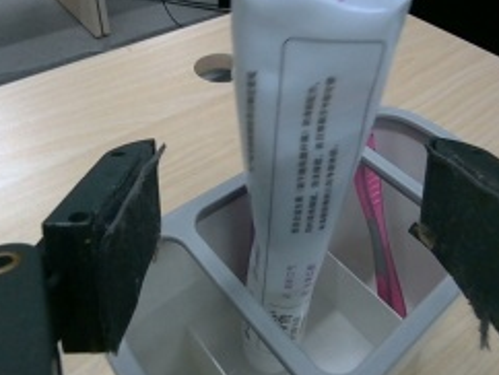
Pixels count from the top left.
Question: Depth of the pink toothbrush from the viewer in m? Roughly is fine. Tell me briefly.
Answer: Looks like 0.19 metres.

